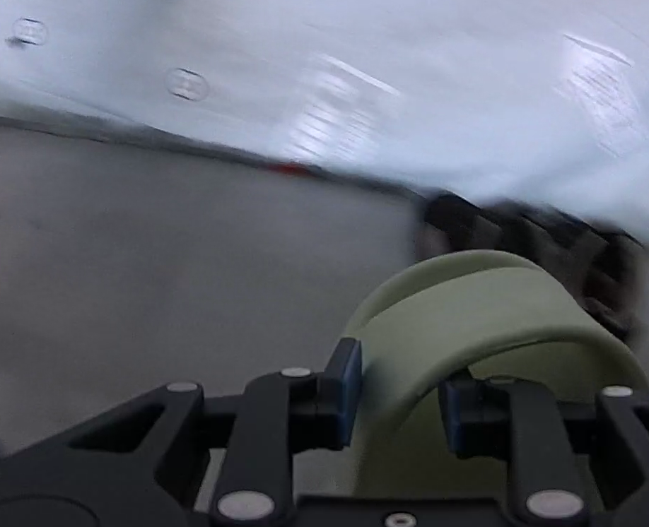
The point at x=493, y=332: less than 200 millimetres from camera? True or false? True
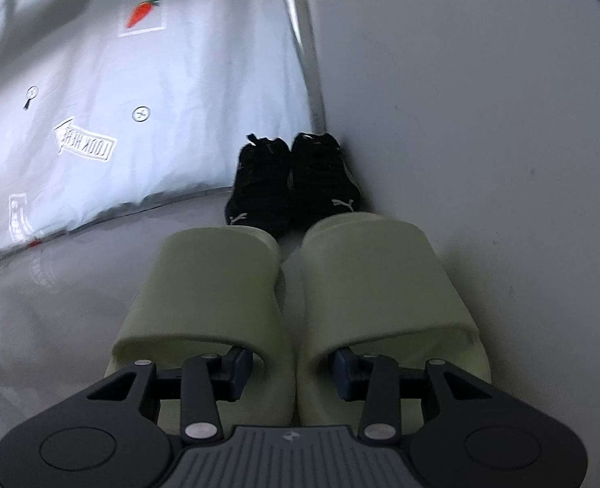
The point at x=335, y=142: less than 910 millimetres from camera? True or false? True
